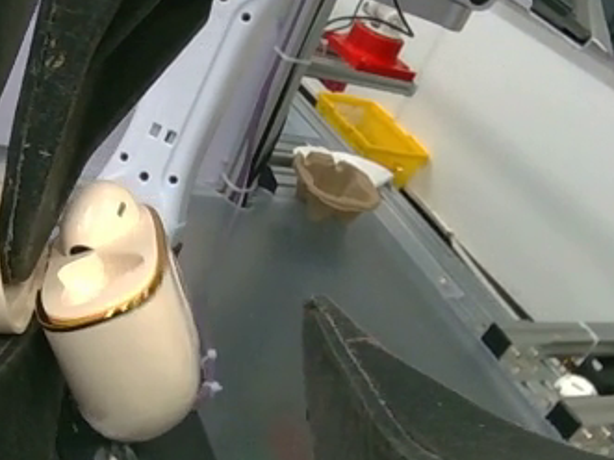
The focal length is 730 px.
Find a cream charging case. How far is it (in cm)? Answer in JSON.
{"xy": [115, 314], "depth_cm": 11.3}
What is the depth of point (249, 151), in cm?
83.6
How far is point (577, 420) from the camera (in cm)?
69.2
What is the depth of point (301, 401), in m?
0.616
